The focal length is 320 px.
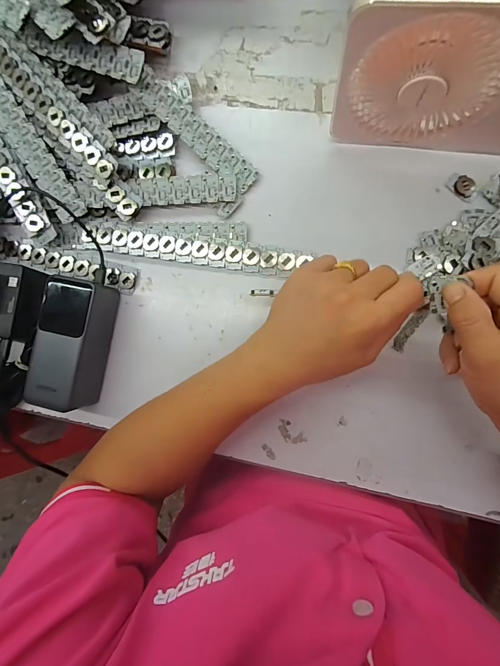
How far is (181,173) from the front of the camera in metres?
0.342

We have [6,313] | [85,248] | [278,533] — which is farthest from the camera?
[85,248]

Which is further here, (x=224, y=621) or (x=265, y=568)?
(x=265, y=568)

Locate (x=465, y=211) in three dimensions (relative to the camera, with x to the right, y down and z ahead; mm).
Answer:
(204, -115, 302)

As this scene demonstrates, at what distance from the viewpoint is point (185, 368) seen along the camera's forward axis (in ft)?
1.131

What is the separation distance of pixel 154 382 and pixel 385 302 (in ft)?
0.816

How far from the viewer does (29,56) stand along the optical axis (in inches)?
12.94

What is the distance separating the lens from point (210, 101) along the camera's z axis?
0.353 meters

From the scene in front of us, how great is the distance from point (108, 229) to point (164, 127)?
124mm

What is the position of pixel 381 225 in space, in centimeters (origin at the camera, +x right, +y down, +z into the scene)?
(13.1, -10.7, 31.8)

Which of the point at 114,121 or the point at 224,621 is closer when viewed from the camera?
the point at 224,621

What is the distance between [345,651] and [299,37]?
50.7 centimetres

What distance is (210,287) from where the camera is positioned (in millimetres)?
344

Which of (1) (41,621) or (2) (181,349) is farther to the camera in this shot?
(2) (181,349)

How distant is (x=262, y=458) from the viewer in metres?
0.329

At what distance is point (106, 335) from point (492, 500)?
1.348ft

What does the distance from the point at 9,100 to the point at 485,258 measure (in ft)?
1.631

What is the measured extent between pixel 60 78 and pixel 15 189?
0.127 metres

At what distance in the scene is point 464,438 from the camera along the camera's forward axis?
308 mm

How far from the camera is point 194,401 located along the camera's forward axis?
26.5 cm

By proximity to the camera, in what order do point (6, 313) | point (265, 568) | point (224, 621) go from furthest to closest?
point (6, 313) → point (265, 568) → point (224, 621)

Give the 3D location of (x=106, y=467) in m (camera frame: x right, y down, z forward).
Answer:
(-0.125, 0.117, 0.278)

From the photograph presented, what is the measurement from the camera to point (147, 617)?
0.197 m
